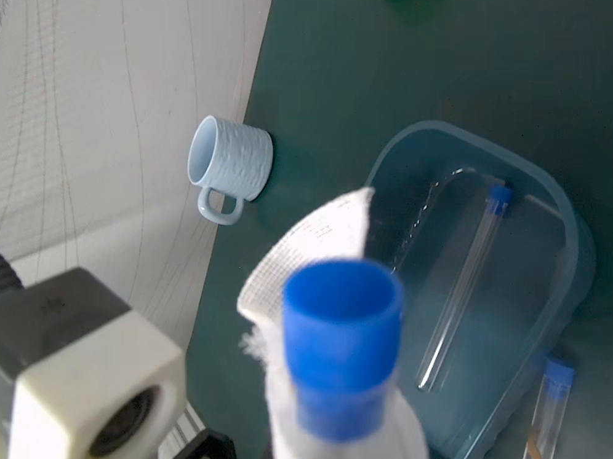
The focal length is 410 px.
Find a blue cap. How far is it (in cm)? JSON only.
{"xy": [343, 296], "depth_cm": 6.4}
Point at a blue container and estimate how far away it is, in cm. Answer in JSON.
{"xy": [437, 170], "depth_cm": 34.8}
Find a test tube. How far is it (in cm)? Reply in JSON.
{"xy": [499, 198], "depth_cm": 30.8}
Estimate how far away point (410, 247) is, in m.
0.363
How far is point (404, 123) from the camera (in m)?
0.406
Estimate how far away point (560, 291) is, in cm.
21.2
